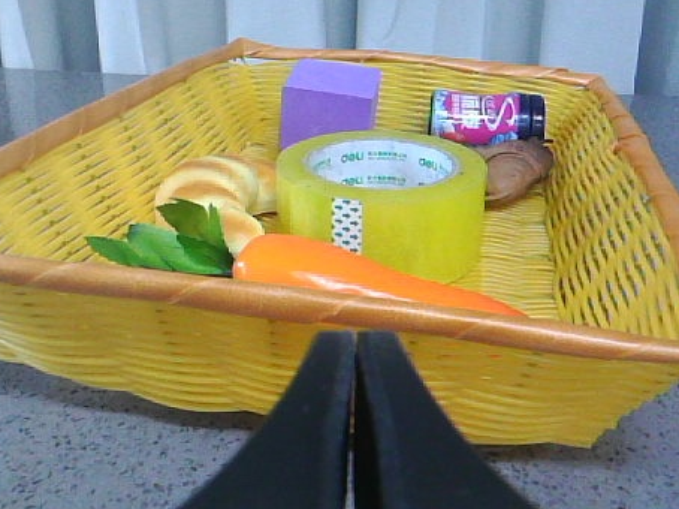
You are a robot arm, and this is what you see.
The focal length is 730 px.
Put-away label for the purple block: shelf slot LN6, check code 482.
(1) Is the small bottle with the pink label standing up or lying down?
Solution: The bottle is lying on its side.
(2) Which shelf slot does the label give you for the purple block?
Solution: Shelf slot LN6
(3) distance camera the croissant-shaped bread @ x=217, y=187
(Unit: metres)
Solution: Around 0.374 meters.
(4) Does the point at x=120, y=306 appear deeper in the image than the tape @ x=385, y=202? Yes or no?
Solution: No.
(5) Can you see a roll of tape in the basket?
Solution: Yes, there is a roll of tape in the basket.
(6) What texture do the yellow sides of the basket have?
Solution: The yellow sides have a woven, wicker-like texture.
(7) Camera distance of the small dark bottle @ x=486, y=116? (Unit: metres)
Solution: Around 0.500 meters.
